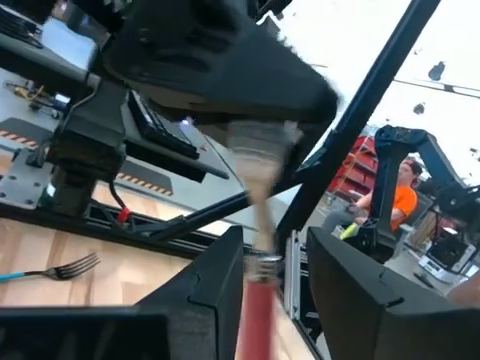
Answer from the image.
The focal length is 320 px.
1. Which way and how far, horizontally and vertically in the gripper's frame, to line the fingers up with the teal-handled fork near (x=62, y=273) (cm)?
Move the gripper 22.3 cm to the left and 16.8 cm down.
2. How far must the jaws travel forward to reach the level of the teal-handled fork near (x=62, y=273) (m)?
Approx. 0.214 m.
